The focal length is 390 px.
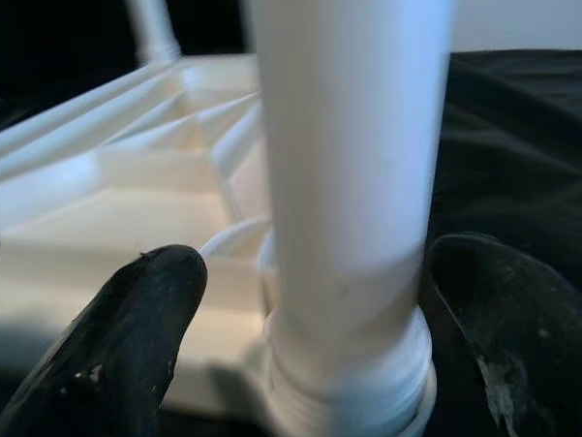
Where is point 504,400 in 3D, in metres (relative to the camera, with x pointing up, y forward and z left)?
(-0.033, 0.070, -0.039)

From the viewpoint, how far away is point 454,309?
0.09 metres

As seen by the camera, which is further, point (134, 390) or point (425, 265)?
point (425, 265)

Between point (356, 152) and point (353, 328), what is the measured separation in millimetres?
43

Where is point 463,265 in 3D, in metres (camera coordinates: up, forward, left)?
(-0.010, 0.083, -0.037)

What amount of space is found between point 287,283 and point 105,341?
0.124 ft

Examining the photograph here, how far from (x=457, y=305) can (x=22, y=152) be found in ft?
1.02

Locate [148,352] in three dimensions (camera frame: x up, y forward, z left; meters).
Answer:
(-0.025, 0.071, 0.026)

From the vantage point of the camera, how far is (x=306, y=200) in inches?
2.84

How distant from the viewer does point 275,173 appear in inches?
2.96

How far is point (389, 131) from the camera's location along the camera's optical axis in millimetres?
60

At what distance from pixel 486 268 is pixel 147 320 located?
0.07 m

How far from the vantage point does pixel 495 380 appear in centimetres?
7.3

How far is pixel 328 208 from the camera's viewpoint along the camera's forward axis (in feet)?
0.23

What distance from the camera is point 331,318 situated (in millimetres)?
85

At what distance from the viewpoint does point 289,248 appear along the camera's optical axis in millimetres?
79

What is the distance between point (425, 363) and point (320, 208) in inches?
2.14

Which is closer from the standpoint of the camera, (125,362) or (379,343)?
(125,362)

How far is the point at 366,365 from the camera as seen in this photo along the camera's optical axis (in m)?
0.09

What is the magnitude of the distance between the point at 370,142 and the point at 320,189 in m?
0.01
